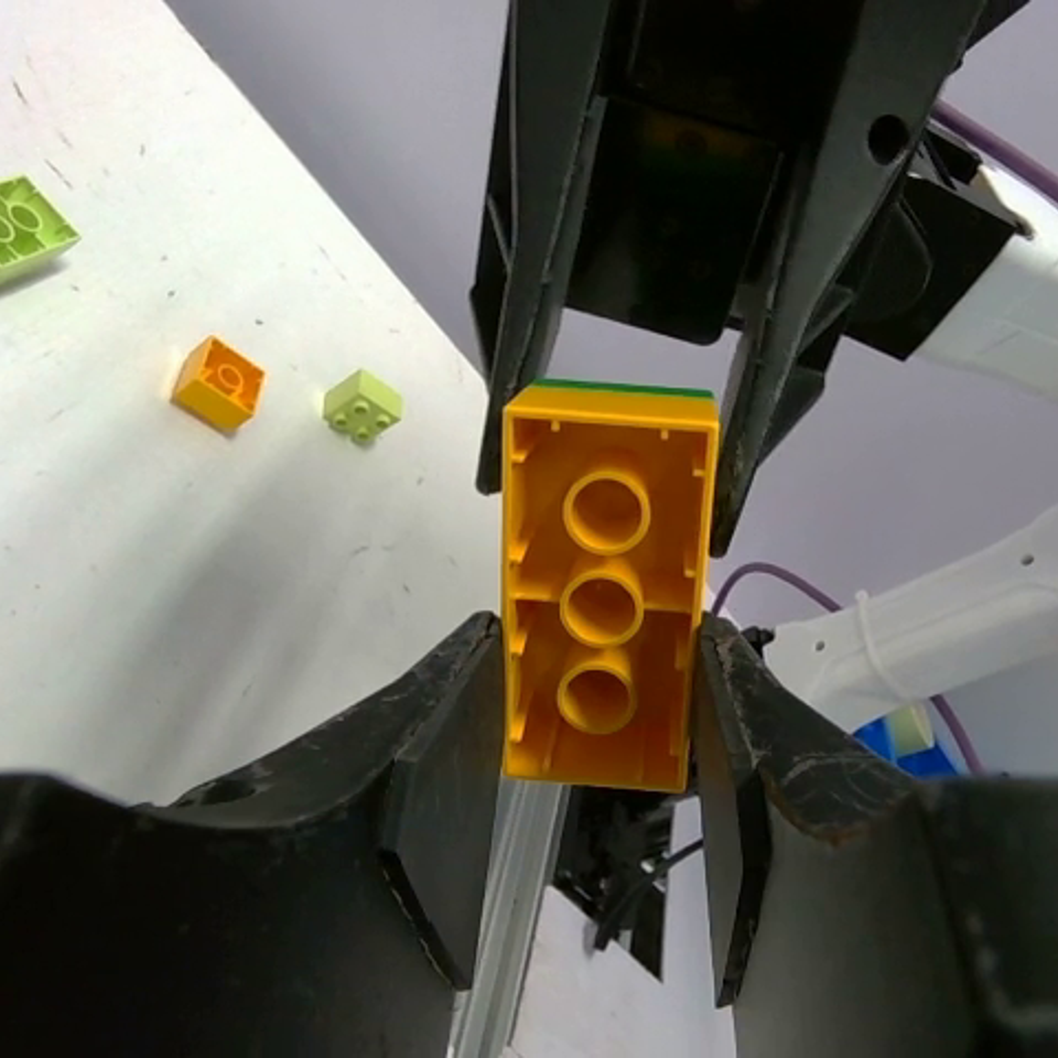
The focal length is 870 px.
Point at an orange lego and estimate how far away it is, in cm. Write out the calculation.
Pixel: (611, 463)
Edges: (588, 783), (614, 387)
Size in the image = √((614 − 588)² + (783 − 387)²) = 397 px
Real size ≈ 6.6 cm
Distance = focal length × real size ÷ size in the image = 870 × 6.6 ÷ 397 = 14.5 cm
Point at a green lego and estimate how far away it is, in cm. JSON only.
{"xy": [3, 230], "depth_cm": 35.1}
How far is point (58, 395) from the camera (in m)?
0.364
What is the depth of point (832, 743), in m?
0.089
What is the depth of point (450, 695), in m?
0.103
